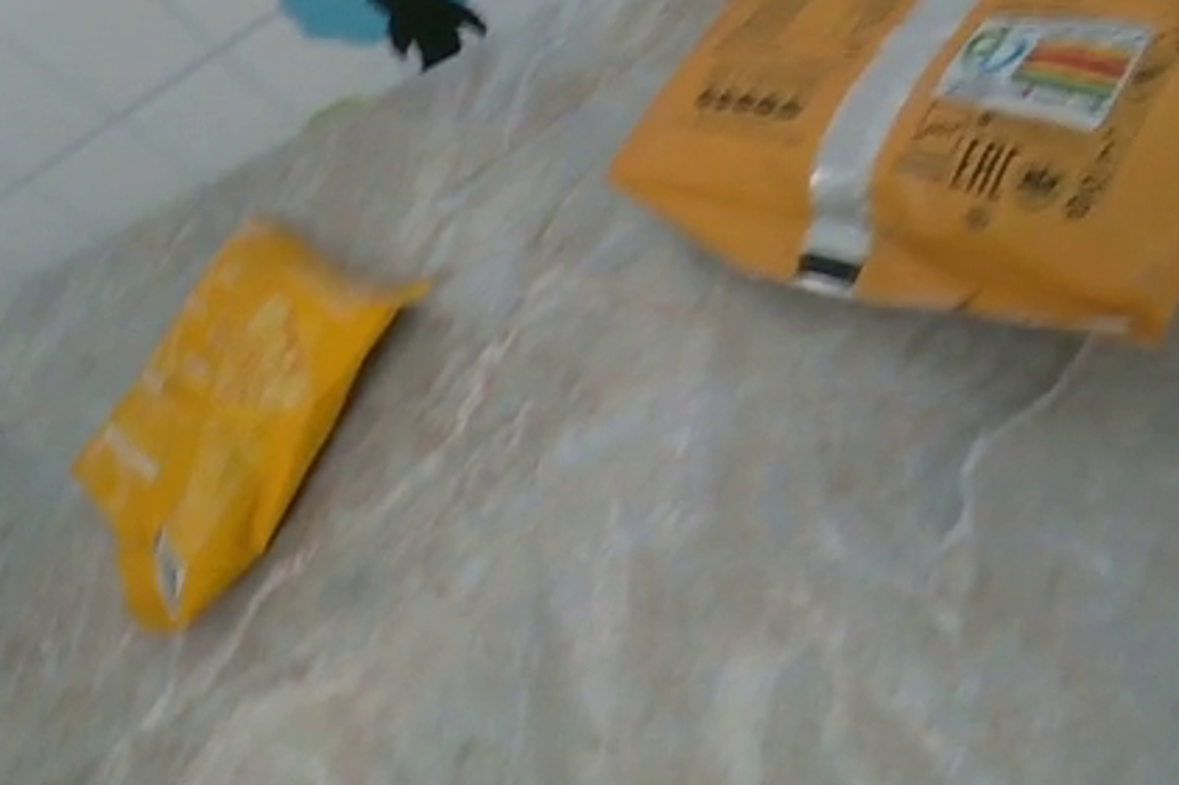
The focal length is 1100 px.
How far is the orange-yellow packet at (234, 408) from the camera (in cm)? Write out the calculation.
Actual span ~ 13.4 cm
Edge pixels: (124, 575), (330, 266)
Span in the image = sqrt((330 - 124)**2 + (575 - 266)**2) = 371 px
Depth = focal length * actual span / span in the image = 1100 * 13.4 / 371 = 39.7 cm
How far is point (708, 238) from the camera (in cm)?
28.5
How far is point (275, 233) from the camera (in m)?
0.413
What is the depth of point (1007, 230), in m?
0.221
